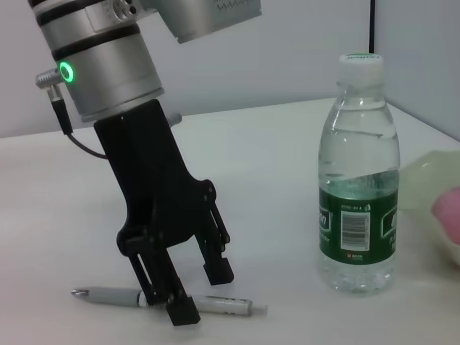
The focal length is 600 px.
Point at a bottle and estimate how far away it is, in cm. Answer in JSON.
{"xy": [358, 159], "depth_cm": 42.4}
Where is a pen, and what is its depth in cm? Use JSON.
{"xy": [123, 297], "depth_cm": 45.7}
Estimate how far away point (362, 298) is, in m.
0.464
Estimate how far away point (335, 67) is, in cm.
96.4
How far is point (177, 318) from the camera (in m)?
0.411
